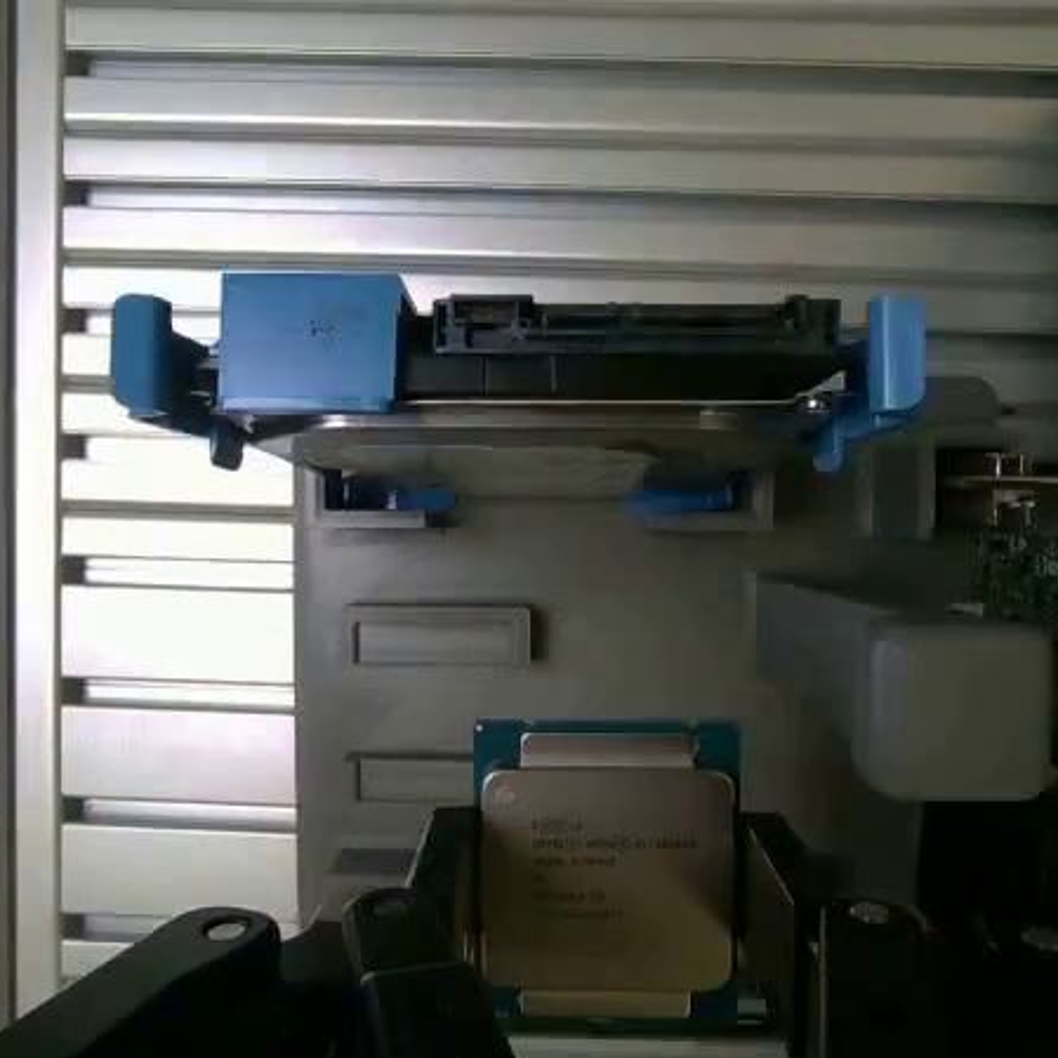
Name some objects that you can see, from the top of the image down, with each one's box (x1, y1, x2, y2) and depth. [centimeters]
blue hard drive caddy: [111, 273, 926, 471], 13.3 cm
white plastic block: [853, 617, 1053, 801], 14.9 cm

